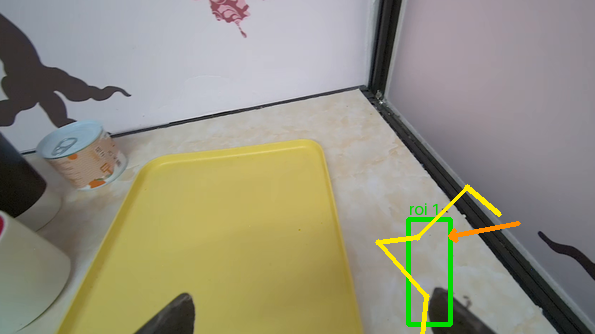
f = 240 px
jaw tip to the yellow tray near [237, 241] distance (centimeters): 20.1
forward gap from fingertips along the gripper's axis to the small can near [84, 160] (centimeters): 22.8
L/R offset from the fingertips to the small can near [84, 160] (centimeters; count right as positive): -29.7
